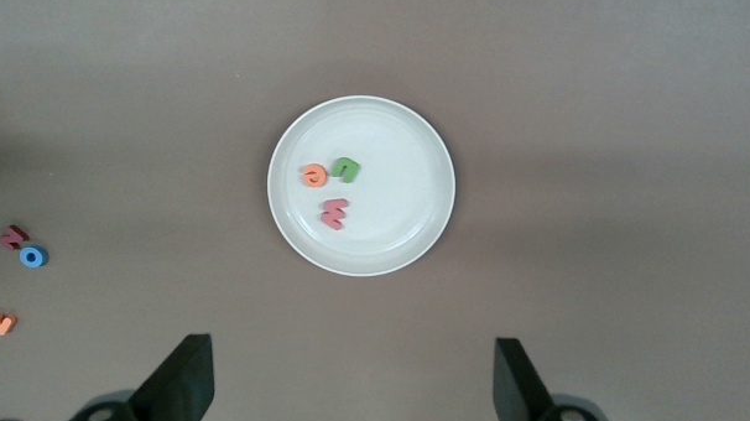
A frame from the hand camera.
To grab the plate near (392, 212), do I steer left or right?
=> Right.
After a 800 mm push forward along its pointing axis, is the end effector still shy of the plate?
=> no
